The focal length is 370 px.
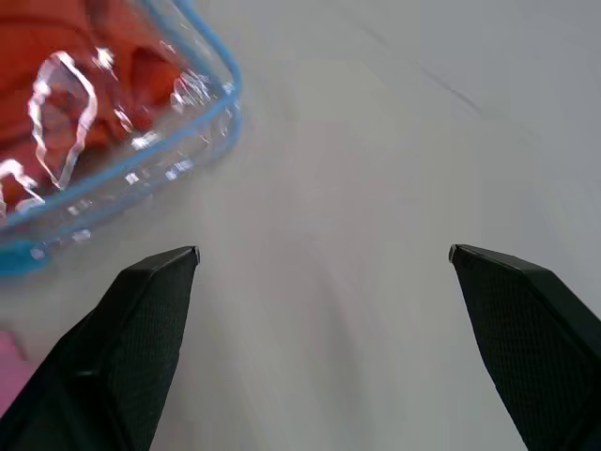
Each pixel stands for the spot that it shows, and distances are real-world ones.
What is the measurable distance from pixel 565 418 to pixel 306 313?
0.13 metres

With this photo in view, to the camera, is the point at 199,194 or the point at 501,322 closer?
the point at 501,322

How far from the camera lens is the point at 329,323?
18.7 cm

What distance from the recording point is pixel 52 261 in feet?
0.57

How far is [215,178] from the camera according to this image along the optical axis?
0.696ft

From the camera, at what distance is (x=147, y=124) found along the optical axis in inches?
8.37

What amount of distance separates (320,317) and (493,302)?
115mm

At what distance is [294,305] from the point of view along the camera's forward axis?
0.19 m

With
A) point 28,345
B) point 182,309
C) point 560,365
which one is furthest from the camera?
point 28,345

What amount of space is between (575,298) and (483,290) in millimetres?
20

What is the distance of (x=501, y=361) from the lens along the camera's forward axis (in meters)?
0.08

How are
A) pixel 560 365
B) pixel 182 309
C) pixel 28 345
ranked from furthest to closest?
pixel 28 345
pixel 182 309
pixel 560 365

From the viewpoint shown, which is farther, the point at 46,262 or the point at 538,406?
the point at 46,262

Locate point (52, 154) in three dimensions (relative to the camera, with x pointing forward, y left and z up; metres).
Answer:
(0.189, 0.125, 0.036)

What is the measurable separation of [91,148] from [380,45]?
22.1 centimetres

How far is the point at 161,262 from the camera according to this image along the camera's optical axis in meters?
0.08

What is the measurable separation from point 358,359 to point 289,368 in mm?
34

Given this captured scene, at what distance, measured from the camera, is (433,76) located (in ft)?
0.93

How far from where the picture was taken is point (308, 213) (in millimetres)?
213

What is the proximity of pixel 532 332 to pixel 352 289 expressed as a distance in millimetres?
129

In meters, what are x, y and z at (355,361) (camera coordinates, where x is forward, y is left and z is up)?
(0.179, -0.029, -0.066)

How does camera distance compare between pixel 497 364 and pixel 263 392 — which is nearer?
pixel 497 364

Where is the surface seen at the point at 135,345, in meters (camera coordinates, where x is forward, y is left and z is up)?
(0.063, 0.027, -0.021)
